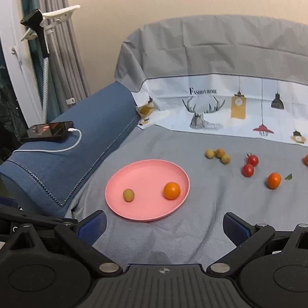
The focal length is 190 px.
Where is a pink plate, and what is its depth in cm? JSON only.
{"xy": [119, 212], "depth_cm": 40.0}
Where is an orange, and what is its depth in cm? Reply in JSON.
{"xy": [172, 191], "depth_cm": 40.9}
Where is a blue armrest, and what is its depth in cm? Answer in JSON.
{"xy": [71, 161], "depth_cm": 42.5}
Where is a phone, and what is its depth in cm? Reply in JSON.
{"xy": [47, 131], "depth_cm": 42.1}
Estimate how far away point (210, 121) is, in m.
0.69
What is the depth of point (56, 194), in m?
0.37
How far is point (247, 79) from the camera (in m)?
0.64
